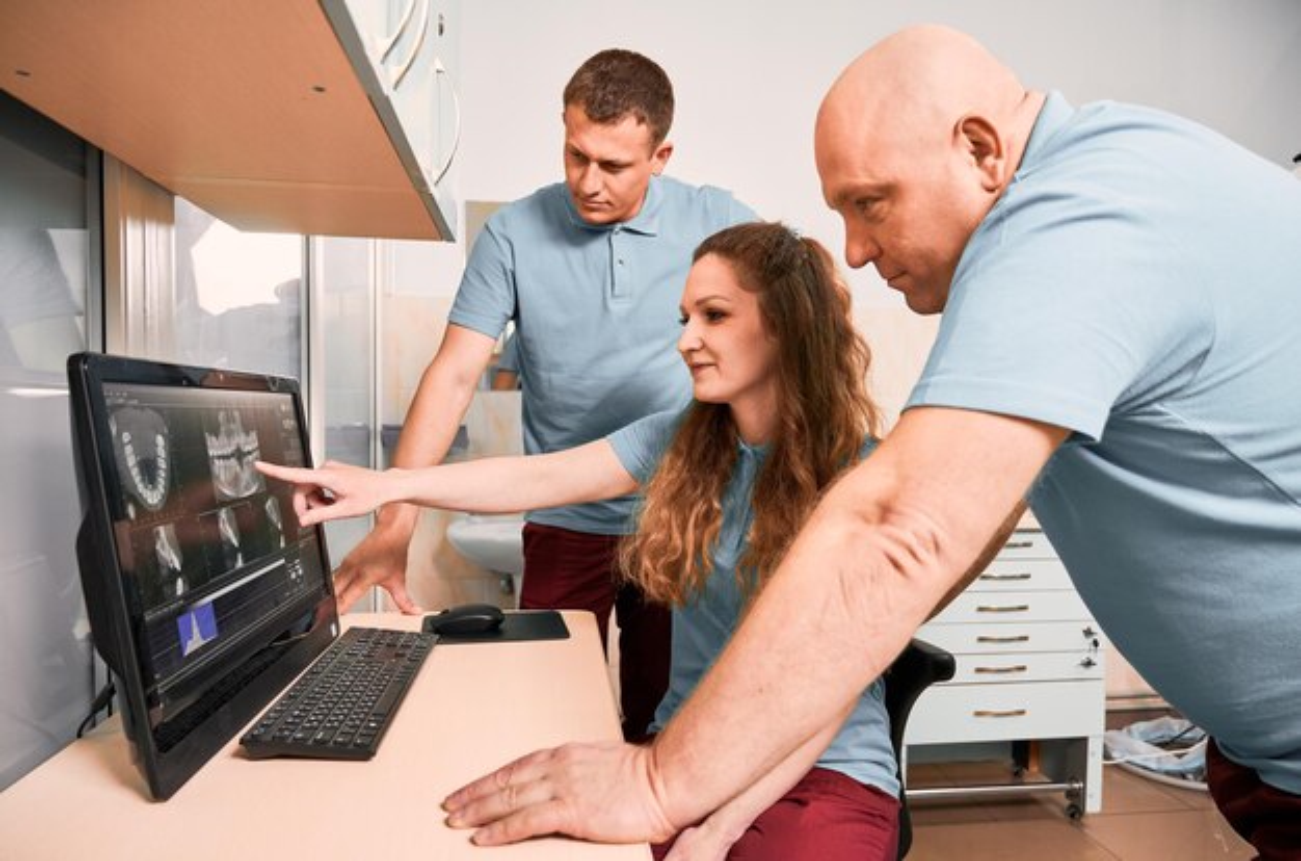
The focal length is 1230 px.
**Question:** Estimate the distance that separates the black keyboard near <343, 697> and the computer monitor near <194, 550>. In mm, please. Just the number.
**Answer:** 220

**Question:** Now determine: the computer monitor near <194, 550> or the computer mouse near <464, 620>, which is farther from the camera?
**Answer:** computer mouse

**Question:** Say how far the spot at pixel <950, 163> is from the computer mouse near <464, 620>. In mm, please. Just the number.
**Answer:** 817

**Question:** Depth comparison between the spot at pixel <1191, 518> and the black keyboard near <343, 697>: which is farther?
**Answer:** black keyboard near <343, 697>

